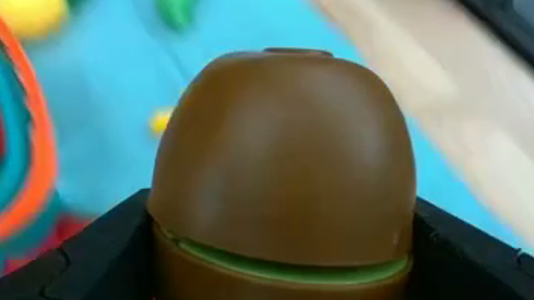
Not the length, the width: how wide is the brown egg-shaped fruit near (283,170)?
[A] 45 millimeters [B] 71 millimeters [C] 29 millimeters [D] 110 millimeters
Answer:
A
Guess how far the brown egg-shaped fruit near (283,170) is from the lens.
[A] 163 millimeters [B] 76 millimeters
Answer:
B
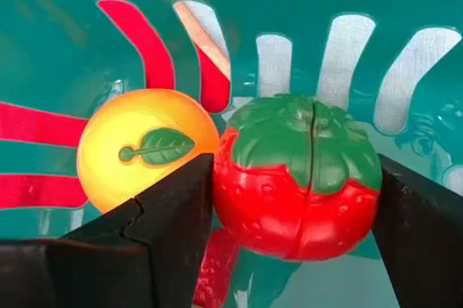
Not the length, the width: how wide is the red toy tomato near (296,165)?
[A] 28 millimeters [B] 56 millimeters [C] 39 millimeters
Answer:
C
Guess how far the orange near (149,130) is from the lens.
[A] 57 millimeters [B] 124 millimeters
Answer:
B
